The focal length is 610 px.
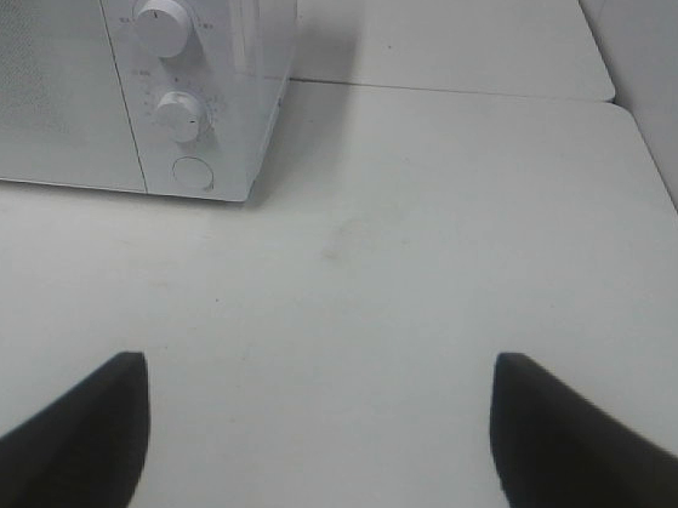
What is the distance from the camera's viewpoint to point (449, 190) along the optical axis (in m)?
0.58

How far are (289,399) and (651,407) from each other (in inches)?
9.61

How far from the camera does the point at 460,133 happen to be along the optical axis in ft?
2.10

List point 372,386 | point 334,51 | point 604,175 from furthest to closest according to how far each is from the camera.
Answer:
point 334,51 > point 604,175 > point 372,386

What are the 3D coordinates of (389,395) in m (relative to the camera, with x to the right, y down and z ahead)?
(0.035, 0.097, 0.421)

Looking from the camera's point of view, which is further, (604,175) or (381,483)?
(604,175)

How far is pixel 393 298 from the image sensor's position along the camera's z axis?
0.48 metres

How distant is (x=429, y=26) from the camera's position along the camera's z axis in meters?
0.81

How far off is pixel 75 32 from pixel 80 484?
0.43 meters

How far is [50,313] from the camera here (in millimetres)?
463

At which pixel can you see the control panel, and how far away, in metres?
[183, 90], 0.460 metres

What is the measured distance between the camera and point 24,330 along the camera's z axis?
451 mm

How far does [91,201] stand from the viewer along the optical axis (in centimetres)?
55.3

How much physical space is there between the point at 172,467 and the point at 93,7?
0.32 m

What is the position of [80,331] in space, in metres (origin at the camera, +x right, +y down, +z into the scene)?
(-0.193, 0.058, 0.452)

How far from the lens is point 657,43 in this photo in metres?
0.63

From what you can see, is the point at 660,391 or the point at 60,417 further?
the point at 660,391

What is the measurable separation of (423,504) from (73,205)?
394mm
